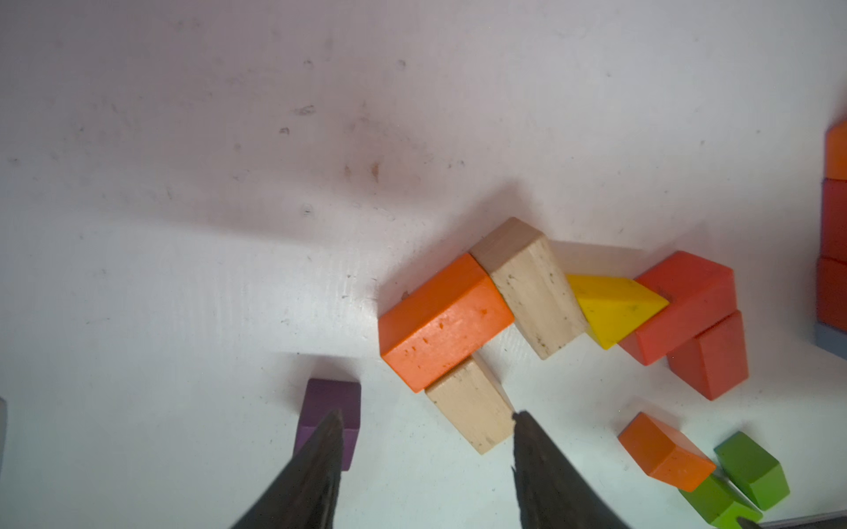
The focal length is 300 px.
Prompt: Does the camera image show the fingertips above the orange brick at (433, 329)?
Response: No.

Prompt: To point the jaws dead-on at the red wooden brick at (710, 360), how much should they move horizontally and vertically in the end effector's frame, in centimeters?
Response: To center the red wooden brick at (710, 360) on the tool axis, the gripper moves 17.1 cm to the right and 4.2 cm down.

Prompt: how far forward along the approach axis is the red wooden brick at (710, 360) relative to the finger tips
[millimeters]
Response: To be level with the red wooden brick at (710, 360), the gripper must still advance 70 mm.

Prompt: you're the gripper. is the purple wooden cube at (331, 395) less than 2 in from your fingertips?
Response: No

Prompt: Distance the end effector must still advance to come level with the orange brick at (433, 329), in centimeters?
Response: In the gripper's forward direction, the gap from the tips to the orange brick at (433, 329) measures 4.3 cm.

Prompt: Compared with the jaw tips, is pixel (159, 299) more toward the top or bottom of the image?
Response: Pixel (159, 299) is nearer the top of the image than the jaw tips.

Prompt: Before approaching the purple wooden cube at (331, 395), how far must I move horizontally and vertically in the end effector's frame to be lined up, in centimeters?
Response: Aligning the claw with the purple wooden cube at (331, 395) in the gripper's frame takes 4.9 cm to the left and 4.3 cm down.

